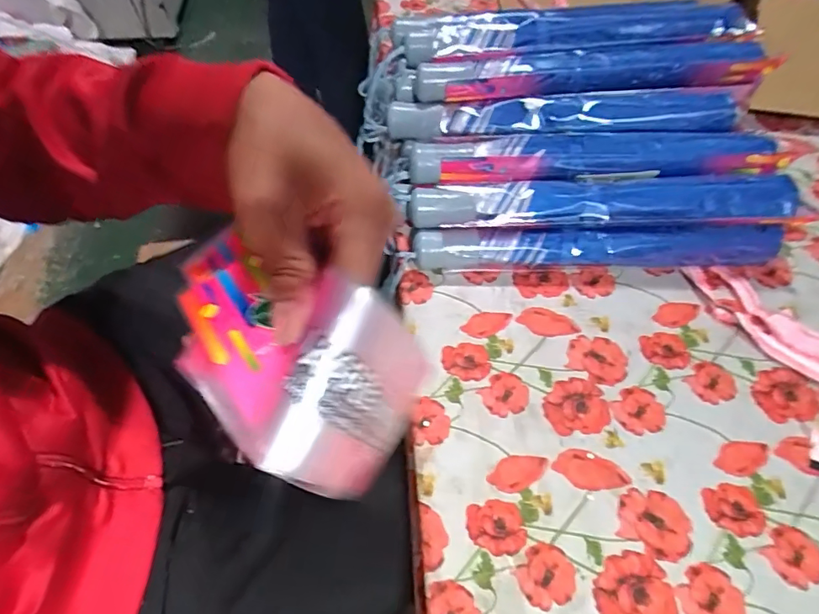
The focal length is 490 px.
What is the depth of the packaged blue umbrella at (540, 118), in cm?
49.3
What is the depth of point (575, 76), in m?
0.464
